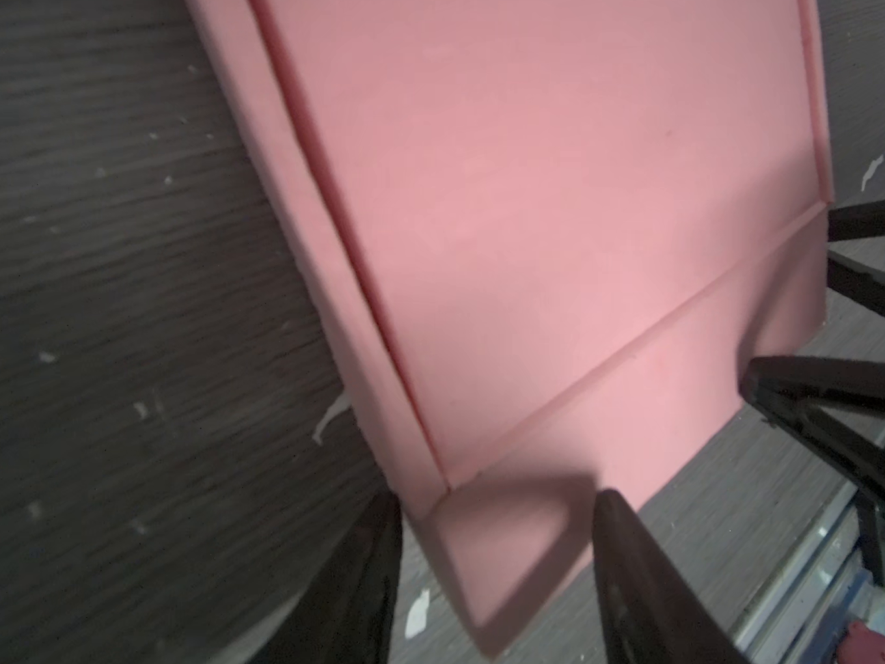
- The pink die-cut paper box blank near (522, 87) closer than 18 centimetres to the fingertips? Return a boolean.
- true
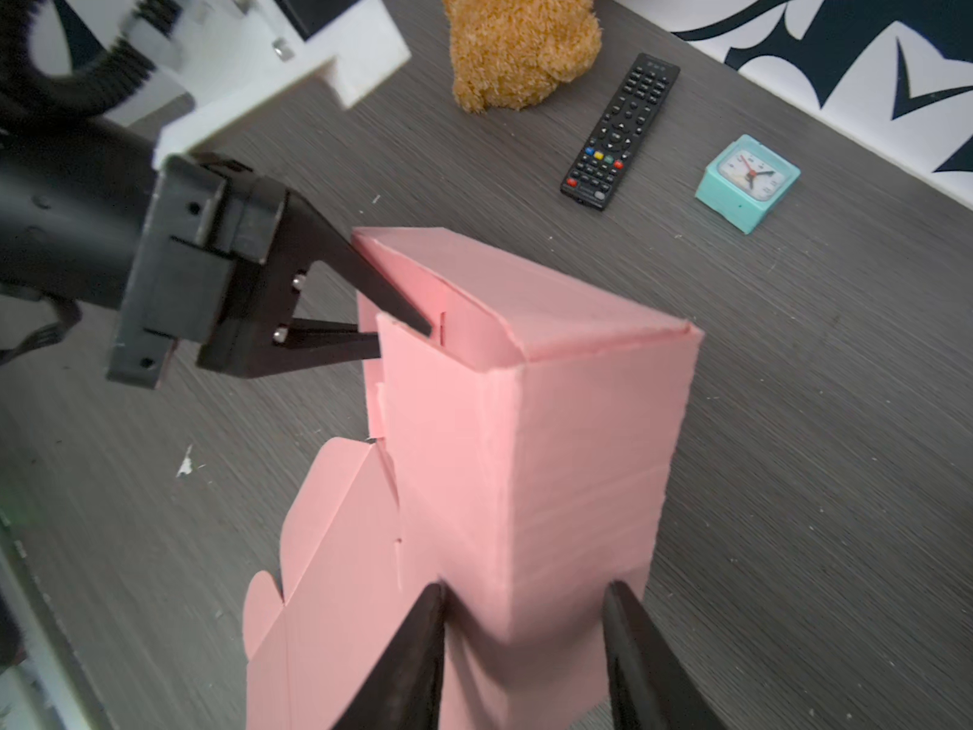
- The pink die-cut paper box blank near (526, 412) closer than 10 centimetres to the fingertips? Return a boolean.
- true
